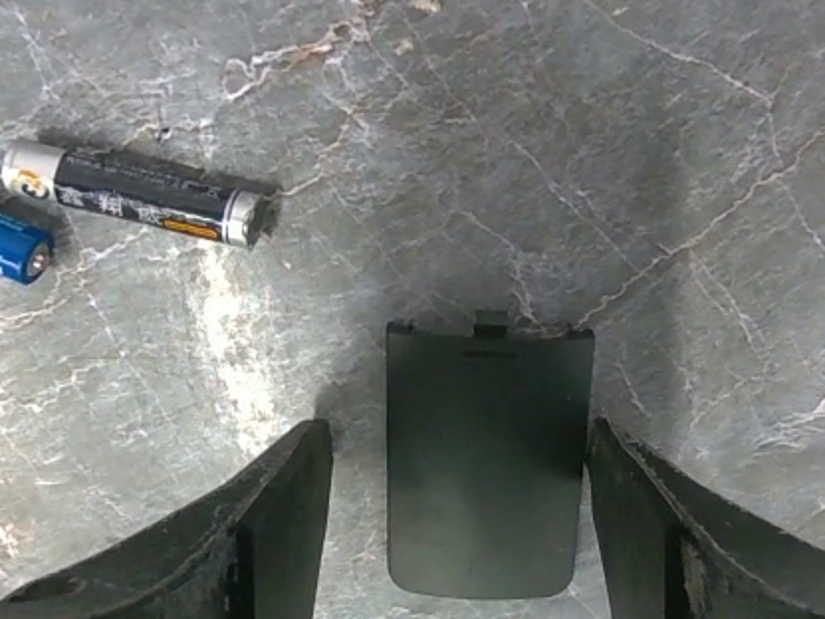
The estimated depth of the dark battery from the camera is 5.1 inches.
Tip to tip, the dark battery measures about 1.7 inches.
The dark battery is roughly 0.4 inches across.
